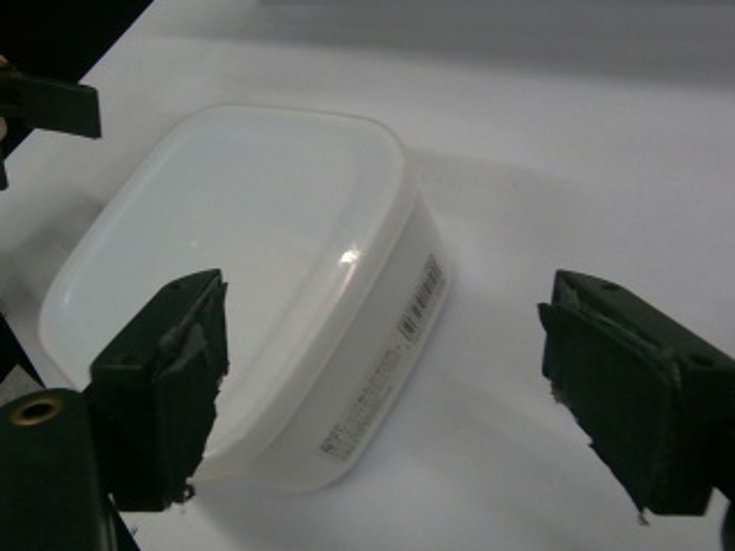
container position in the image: 253,285
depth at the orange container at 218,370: Orange container not visible.
